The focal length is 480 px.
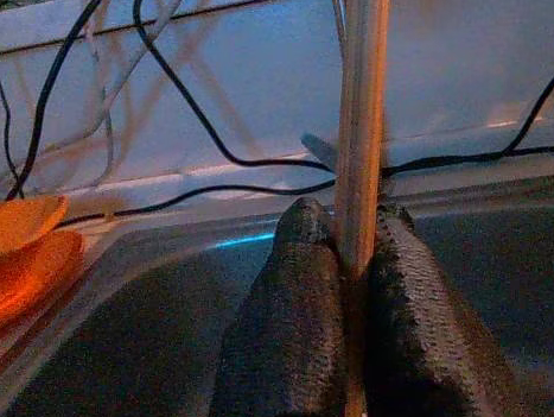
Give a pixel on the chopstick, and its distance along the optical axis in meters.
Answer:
[364,88], 0.078 meters

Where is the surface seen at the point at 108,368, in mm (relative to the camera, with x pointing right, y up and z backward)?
(-130, -124, -383)

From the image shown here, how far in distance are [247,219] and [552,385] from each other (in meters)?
0.313

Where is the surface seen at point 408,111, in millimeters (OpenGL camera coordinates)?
(132, 98, -467)

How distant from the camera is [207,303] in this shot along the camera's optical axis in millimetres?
453

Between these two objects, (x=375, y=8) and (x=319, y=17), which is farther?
(x=319, y=17)

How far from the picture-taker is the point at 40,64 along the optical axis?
0.484 meters

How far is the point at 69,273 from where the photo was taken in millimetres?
435

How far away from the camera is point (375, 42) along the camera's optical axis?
77mm

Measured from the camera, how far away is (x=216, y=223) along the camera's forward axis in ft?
1.574

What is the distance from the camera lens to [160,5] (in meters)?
0.433

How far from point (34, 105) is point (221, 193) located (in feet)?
0.689

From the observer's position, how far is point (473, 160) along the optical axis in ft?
1.524

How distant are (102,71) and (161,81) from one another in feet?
0.195

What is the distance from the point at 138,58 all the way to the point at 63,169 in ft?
0.591

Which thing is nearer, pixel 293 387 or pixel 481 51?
pixel 293 387

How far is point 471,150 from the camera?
467mm

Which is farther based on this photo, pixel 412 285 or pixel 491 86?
pixel 491 86
